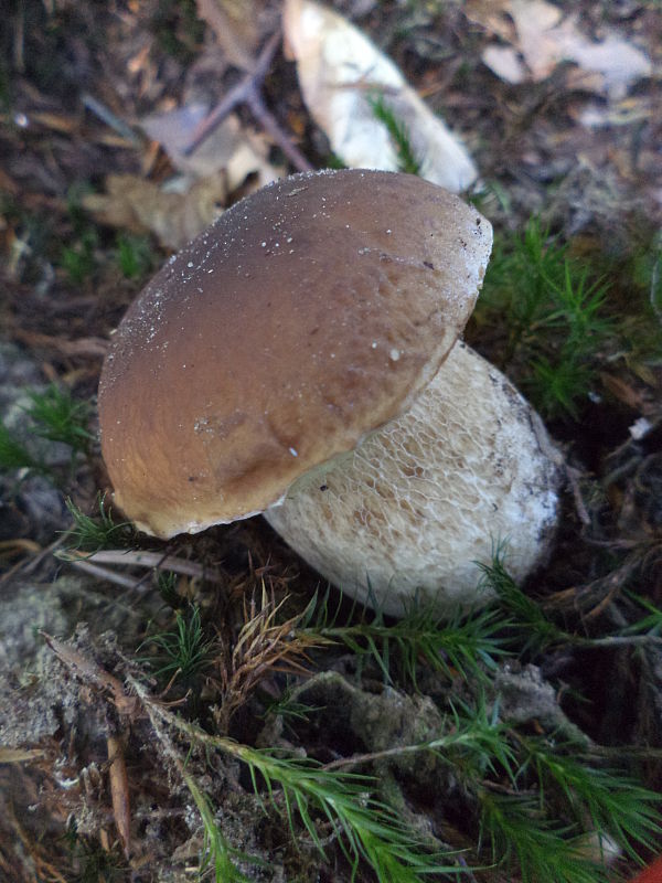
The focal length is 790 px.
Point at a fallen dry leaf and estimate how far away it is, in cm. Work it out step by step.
Position in the image: (159, 206)
Endpoints: (83, 204), (220, 209)
Size in pixels = √((220 − 83)² + (209 − 204)²) = 137 px
Actual size ≈ 4.5 cm
Distance = focal length × actual size / size in pixels = 790 × 4.5 / 137 = 25.9 cm
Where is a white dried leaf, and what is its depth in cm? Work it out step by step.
Position in the image: (213, 149)
Endpoints: (143, 119), (280, 174)
Size in pixels = √((280 − 143)² + (174 − 119)²) = 148 px
Actual size ≈ 5.1 cm
Distance = focal length × actual size / size in pixels = 790 × 5.1 / 148 = 27.2 cm
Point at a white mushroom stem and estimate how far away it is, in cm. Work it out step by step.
Position in the image: (430, 496)
Endpoints: (311, 564), (543, 427)
Size in pixels = √((543 − 311)² + (564 − 427)²) = 269 px
Actual size ≈ 5.5 cm
Distance = focal length × actual size / size in pixels = 790 × 5.5 / 269 = 16.2 cm
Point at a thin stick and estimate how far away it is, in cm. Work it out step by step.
Position in the image: (147, 562)
Endpoints: (67, 553), (220, 576)
Size in pixels = √((220 − 67)² + (576 − 553)²) = 155 px
Actual size ≈ 3.5 cm
Distance = focal length × actual size / size in pixels = 790 × 3.5 / 155 = 17.8 cm
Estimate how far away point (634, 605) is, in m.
0.167
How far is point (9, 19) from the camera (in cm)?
26.8
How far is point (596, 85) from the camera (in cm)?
26.8
